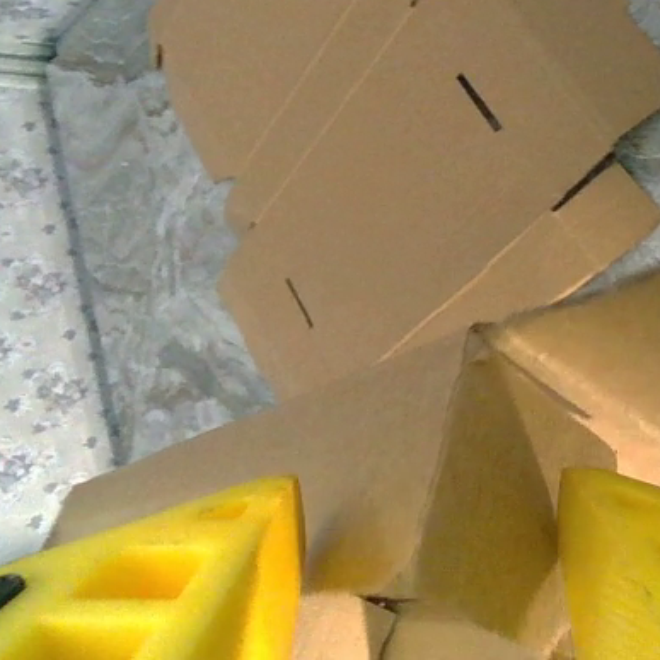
For this image, determine the depth of the flat cardboard sheet at <405, 132>.
1) 38.4 cm 2) 57.5 cm 3) 25.6 cm
1) 38.4 cm
The flat cardboard sheet at <405, 132> sideways from the fingers: how far?
left by 1.1 cm
